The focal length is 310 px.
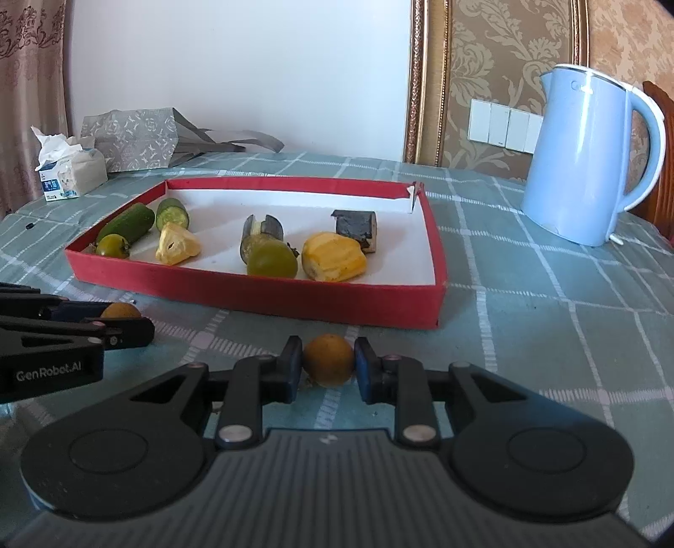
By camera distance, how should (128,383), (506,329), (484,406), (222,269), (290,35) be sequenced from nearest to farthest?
(484,406) < (128,383) < (506,329) < (222,269) < (290,35)

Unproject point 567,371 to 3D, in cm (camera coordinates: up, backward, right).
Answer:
(-7.0, -15.6, 16.0)

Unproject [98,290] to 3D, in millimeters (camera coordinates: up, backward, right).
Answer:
(-21, -220, -199)

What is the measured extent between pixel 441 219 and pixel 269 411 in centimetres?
29.0

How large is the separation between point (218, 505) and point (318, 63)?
0.804 meters

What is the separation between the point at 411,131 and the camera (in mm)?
589

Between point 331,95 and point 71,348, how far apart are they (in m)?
0.748

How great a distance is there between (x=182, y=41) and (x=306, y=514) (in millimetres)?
1008

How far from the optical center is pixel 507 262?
27.1 cm

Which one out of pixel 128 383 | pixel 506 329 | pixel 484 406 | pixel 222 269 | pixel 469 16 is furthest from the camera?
pixel 469 16

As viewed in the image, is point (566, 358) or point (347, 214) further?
point (347, 214)

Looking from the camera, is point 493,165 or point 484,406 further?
point 493,165

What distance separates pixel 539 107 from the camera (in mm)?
492

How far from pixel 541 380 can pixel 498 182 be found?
43.4 cm

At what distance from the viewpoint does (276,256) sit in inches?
8.33

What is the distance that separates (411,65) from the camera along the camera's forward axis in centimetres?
51.4

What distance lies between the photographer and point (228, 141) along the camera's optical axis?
24.52 inches

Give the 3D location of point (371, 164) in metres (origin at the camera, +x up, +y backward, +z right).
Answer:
(0.184, -0.543, 0.080)

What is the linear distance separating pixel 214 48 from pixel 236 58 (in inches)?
3.17

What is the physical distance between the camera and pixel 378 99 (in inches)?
25.99

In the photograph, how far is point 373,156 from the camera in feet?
2.415

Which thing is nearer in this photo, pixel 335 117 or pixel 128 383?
pixel 128 383

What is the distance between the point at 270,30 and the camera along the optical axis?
61.5cm
